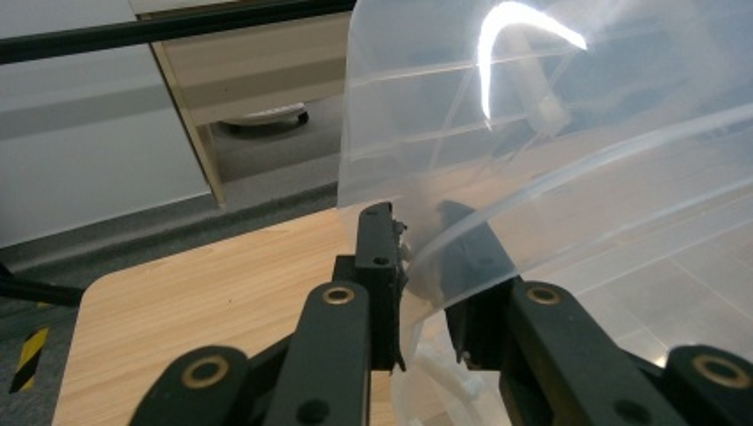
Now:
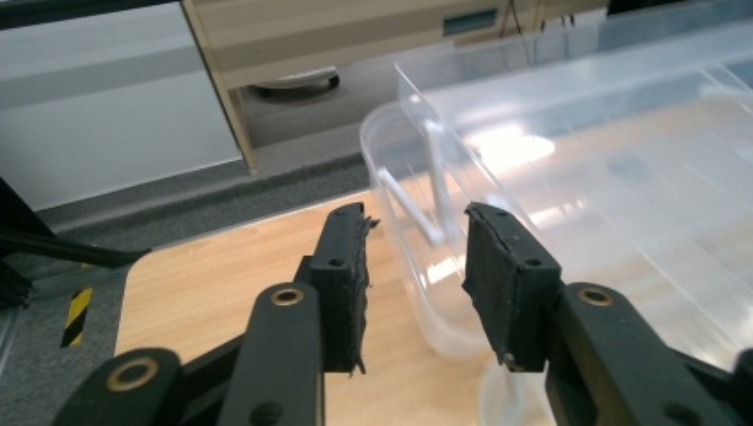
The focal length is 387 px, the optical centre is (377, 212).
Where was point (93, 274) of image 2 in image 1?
[49, 313]
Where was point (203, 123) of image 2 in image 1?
[171, 158]
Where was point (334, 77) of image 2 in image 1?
[303, 113]
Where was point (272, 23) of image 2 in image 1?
[240, 64]
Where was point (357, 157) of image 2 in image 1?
[327, 188]
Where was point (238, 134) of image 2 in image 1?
[207, 168]
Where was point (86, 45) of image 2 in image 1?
[53, 84]
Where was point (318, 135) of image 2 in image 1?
[287, 169]
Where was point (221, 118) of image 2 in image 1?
[189, 153]
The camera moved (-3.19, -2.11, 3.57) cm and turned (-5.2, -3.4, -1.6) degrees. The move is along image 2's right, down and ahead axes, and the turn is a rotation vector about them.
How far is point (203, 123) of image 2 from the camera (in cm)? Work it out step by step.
Match in image 1: (171, 158)
Lens distortion: small
Corrected for the turn = (171, 158) rotated by (5.2, 3.4, 1.6) degrees = (198, 118)
Disparity in x = 198 − 203 = -5 px, too small to triangulate
Depth ≈ 127.6 cm
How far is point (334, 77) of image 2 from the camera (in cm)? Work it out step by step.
Match in image 1: (303, 113)
Lens distortion: small
Corrected for the turn = (303, 113) rotated by (5.2, 3.4, 1.6) degrees = (328, 74)
Disparity in x = 328 − 334 = -6 px, too small to triangulate
Depth ≈ 188.3 cm
